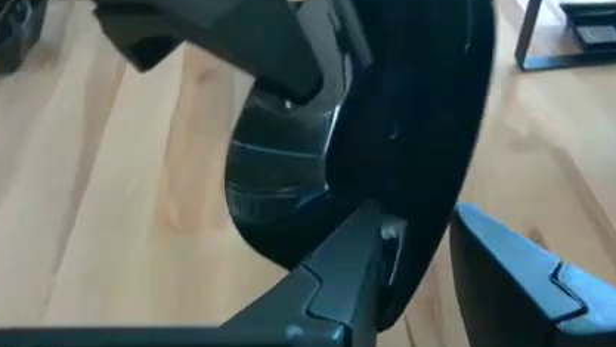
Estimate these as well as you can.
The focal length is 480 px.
- how far till the fingertips are even with the small square black plate at (604, 24)
Tell me briefly.
- 347 millimetres or so.
- With depth held fixed, what translation aligns the gripper with the small square black plate at (604, 24)? Answer in a sentence.
- Slide 190 millimetres to the right and 7 millimetres up.
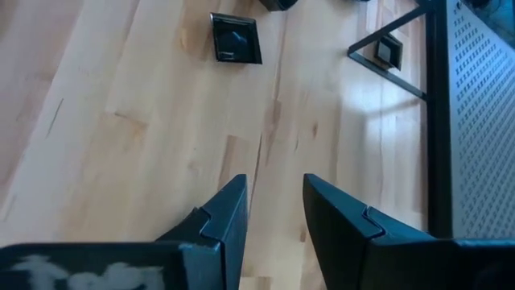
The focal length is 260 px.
- how far till the fingertips are even with the small square black plate at (235, 29)
Tell me briefly.
- 262 millimetres or so.
- With depth held fixed, what translation aligns the gripper with the small square black plate at (235, 29)? Answer in a sentence.
- Slide 37 millimetres to the left and 74 millimetres up.
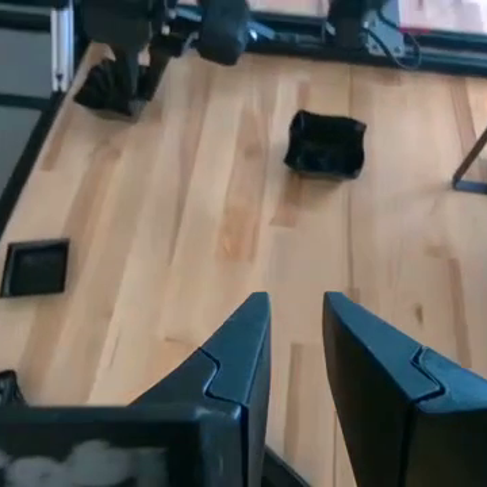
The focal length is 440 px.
- how far till the fingertips are even with the small square black plate at (37, 259)
Tell me briefly.
- 321 millimetres or so.
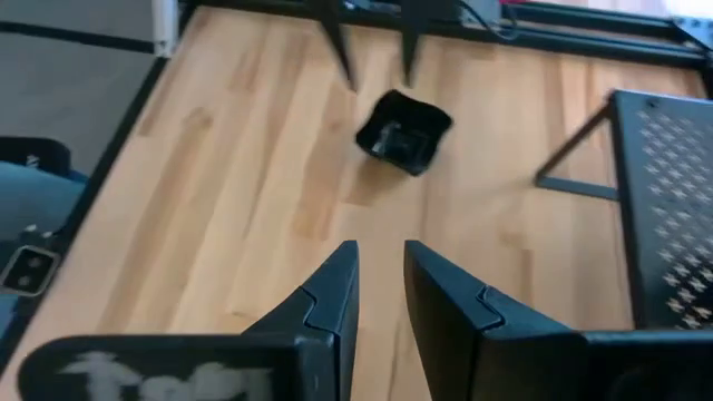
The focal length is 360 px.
- how far till the fingertips are even with the perforated stand at (662, 124)
Tell me briefly.
- 181 millimetres or so.
